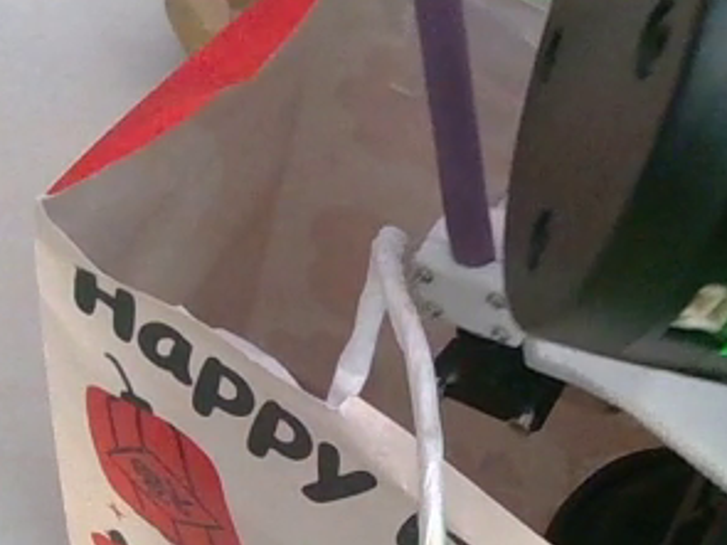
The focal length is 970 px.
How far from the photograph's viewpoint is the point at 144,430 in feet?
0.653

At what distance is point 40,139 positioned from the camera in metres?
0.501

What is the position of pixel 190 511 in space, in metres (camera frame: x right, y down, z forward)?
(-0.038, 0.054, 0.218)

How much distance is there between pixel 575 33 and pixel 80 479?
0.188 metres

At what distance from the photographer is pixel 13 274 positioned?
0.456 metres

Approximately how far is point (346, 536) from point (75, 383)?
0.215ft

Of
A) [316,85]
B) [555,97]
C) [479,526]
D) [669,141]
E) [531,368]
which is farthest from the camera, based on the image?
[316,85]

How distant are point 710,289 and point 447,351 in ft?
0.365

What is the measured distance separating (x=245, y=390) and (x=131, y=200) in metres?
0.058

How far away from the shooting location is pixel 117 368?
0.185 meters

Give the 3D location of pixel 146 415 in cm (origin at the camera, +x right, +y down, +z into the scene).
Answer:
(-4.3, 2.8, 19.3)

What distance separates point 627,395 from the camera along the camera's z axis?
0.162 meters

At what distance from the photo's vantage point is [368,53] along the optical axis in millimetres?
248

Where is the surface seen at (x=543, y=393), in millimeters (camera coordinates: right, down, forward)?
(34, 23, 183)

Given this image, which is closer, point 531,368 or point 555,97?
point 555,97

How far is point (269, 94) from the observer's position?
0.225 metres

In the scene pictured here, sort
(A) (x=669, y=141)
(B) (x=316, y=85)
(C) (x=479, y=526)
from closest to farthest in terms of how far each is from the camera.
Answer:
(A) (x=669, y=141)
(C) (x=479, y=526)
(B) (x=316, y=85)

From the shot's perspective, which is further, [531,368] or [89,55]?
[89,55]

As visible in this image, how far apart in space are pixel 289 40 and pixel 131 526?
129 mm

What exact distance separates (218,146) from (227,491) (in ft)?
0.248

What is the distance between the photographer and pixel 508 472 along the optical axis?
36.9cm

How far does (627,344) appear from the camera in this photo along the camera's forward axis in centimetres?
8.6

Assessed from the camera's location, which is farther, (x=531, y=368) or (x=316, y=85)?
(x=316, y=85)
